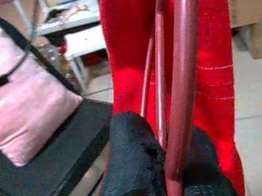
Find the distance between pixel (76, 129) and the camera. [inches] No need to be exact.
33
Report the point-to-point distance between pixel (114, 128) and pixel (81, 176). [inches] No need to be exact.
28
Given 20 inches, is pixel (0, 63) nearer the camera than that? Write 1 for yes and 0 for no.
0
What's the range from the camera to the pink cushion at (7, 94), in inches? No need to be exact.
30
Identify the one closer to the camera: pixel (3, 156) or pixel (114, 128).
pixel (114, 128)
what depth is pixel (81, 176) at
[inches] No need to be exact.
30
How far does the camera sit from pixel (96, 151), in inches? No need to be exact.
31
